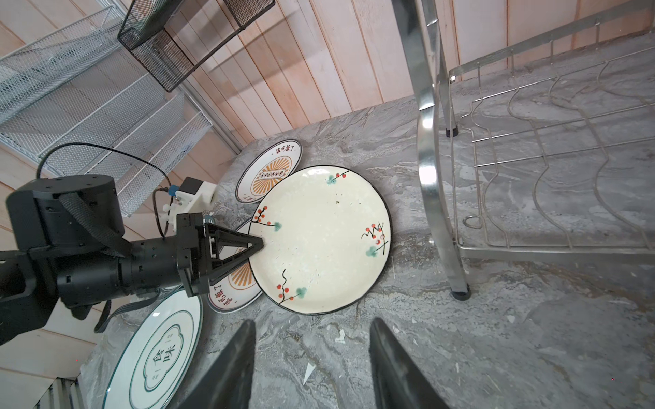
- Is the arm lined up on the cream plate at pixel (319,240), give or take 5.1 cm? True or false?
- false
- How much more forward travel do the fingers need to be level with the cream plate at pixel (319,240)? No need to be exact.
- approximately 21 cm
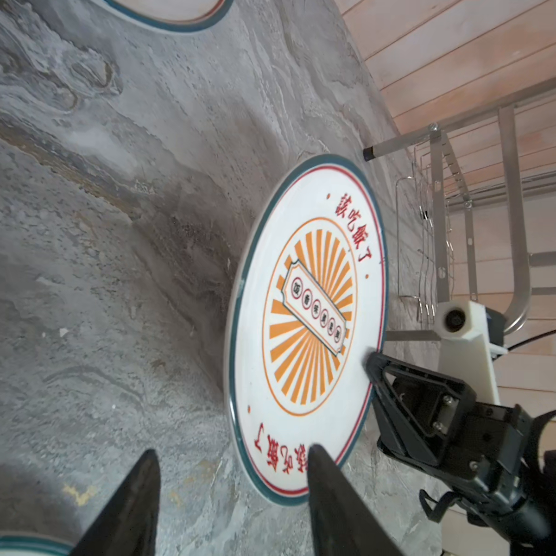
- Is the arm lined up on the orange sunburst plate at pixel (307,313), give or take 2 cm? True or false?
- false
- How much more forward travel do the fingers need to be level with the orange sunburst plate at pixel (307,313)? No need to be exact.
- approximately 9 cm
